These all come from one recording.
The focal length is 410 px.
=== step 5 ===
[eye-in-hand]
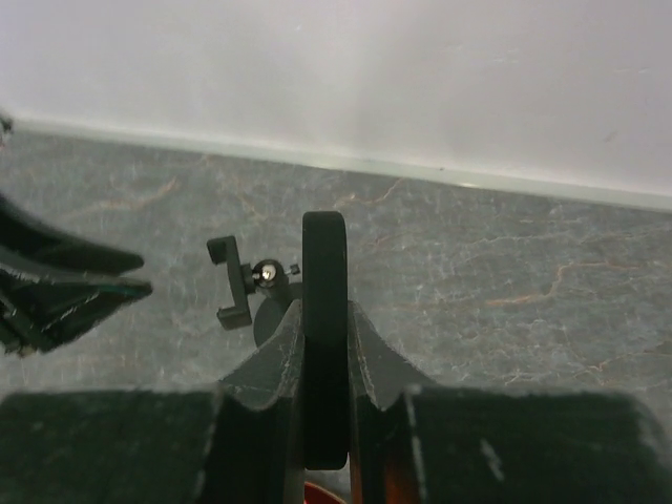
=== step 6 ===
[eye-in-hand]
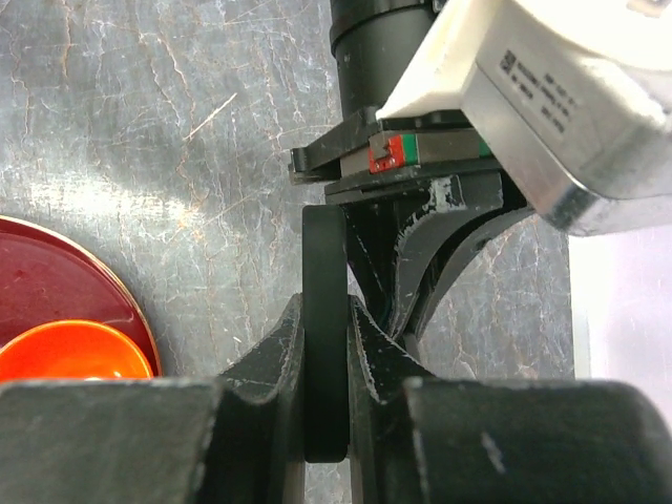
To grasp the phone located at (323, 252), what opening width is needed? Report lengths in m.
0.011 meters
